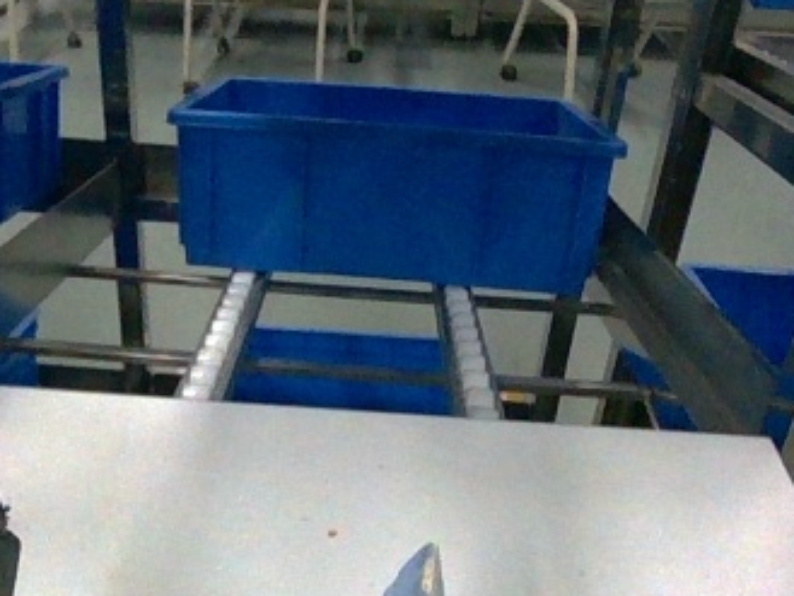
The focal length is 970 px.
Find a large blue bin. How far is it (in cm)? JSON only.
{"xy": [305, 177], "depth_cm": 100.2}
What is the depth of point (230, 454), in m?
0.58
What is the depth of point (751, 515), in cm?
55.2
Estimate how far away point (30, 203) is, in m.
1.21
